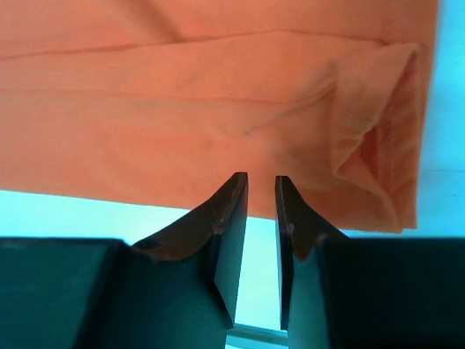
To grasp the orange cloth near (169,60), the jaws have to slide left.
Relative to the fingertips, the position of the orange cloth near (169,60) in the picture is higher.
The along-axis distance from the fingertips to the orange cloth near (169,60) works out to 2 in.
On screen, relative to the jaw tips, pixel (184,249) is lower.
